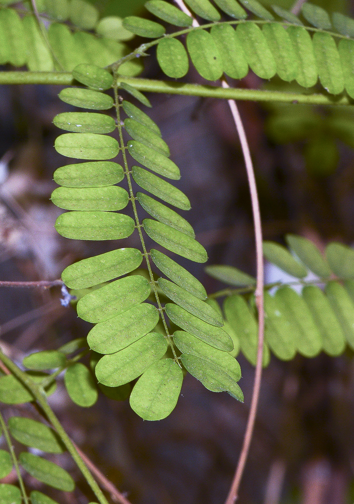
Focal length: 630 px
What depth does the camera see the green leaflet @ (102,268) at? About 5.1 inches
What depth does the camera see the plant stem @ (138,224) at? About 5.3 inches
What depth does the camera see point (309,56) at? About 6.3 inches
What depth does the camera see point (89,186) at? About 5.3 inches
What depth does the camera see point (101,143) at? About 5.5 inches
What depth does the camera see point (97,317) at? About 5.0 inches
